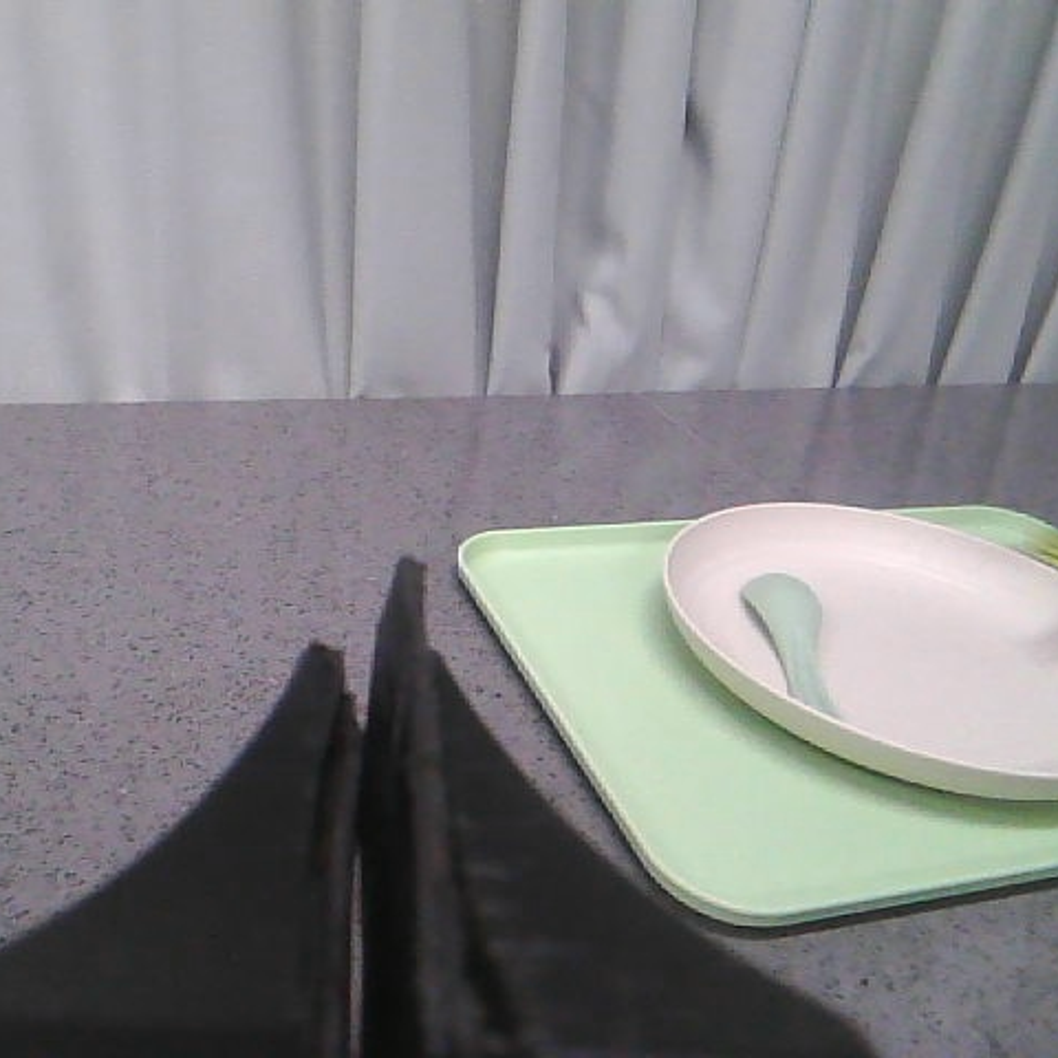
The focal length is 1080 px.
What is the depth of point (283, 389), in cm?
79.4
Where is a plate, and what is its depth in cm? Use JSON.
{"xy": [951, 651], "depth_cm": 53.0}
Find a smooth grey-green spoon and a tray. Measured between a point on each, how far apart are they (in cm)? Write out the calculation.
Smooth grey-green spoon: pixel (785, 605), depth ≈ 52.7 cm
Tray: pixel (765, 832), depth ≈ 40.7 cm
Difference in the image plane ≈ 8.8 cm
Depth difference = 52.7 - 40.7 = 12.0 cm
Straight-line distance = √(difference in the image plane² + depth difference²) = √(8.8² + 12.0²) = 14.9 cm
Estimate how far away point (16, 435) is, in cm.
68.8
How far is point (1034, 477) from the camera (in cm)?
76.2
